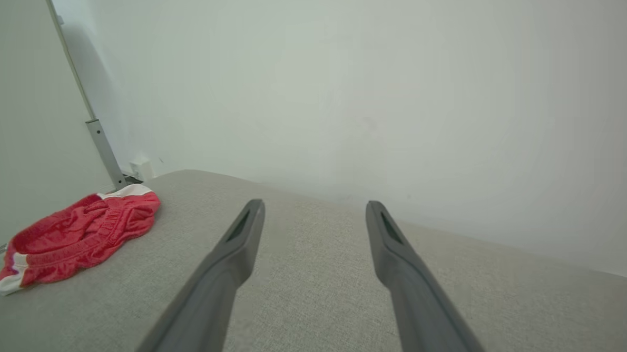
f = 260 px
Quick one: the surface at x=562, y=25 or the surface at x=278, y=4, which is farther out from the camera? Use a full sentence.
Depth comparison of the surface at x=278, y=4 and the surface at x=562, y=25: the farther is the surface at x=278, y=4.
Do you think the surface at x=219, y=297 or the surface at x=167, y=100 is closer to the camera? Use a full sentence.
Between the surface at x=167, y=100 and the surface at x=219, y=297, the nearer to the camera turns out to be the surface at x=219, y=297.
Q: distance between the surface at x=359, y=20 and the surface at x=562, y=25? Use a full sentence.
Taking depth into account, the surface at x=359, y=20 and the surface at x=562, y=25 are 0.335 m apart.
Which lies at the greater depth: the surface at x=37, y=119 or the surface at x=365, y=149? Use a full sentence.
Measured from the camera, the farther of the surface at x=37, y=119 and the surface at x=365, y=149 is the surface at x=37, y=119.
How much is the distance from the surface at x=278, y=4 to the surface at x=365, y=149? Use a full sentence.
From the surface at x=278, y=4 to the surface at x=365, y=149 it is 0.384 m.
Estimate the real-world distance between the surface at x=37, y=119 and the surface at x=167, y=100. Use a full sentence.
The Euclidean distance from the surface at x=37, y=119 to the surface at x=167, y=100 measures 0.387 m.
